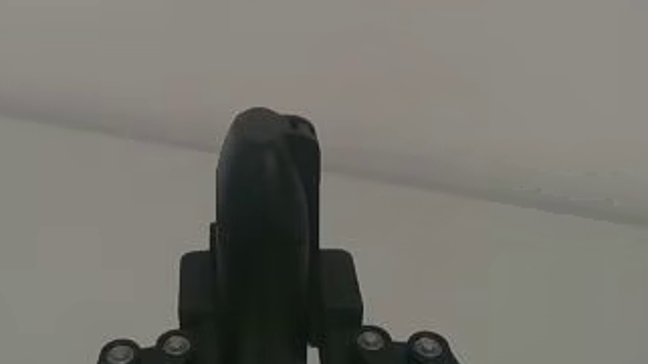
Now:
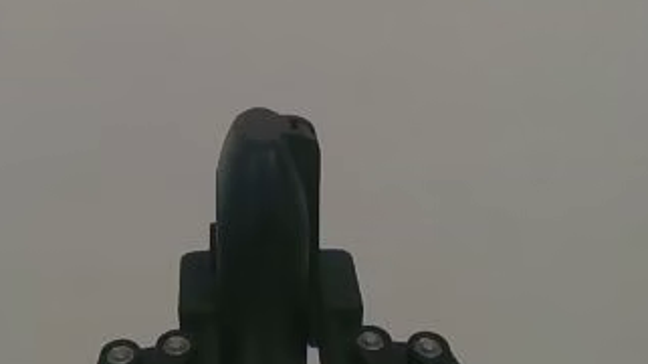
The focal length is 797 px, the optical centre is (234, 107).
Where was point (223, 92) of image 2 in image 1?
out of view
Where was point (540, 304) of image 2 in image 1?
out of view
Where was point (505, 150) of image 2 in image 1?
out of view
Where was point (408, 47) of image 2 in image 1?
out of view
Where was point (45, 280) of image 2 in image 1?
out of view
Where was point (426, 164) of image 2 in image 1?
out of view
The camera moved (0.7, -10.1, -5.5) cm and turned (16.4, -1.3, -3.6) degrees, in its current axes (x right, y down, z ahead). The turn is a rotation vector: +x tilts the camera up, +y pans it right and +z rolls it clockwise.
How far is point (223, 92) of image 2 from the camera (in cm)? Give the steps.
In image 1: out of view, so can't triangulate
Depth by eye ≈ 54.4 cm
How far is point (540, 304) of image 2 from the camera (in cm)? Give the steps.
In image 1: out of view, so can't triangulate
Depth by eye ≈ 49.6 cm
